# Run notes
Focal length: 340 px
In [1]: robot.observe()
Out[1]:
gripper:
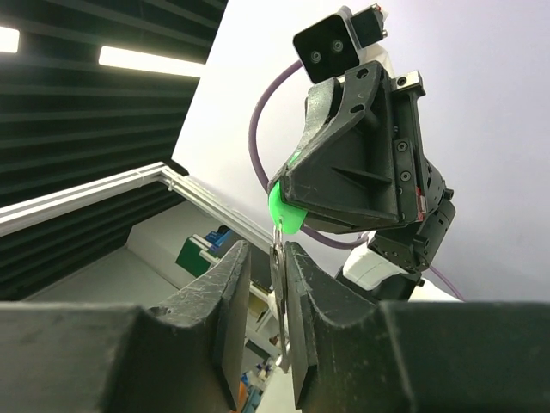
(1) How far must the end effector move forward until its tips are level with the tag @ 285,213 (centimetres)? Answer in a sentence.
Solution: The approach depth from the fingertips to the tag @ 285,213 is about 0.8 cm.
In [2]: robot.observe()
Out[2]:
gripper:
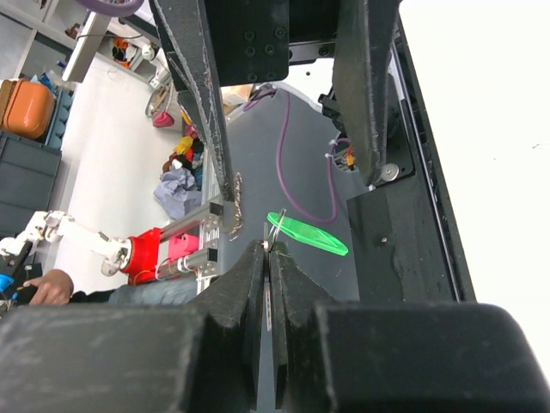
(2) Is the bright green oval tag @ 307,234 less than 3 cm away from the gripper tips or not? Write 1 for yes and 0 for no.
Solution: 1
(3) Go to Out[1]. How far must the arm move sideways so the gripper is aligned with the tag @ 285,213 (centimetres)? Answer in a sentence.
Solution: To line the gripper up with the tag @ 285,213, it needs to move 0.8 cm to the right.
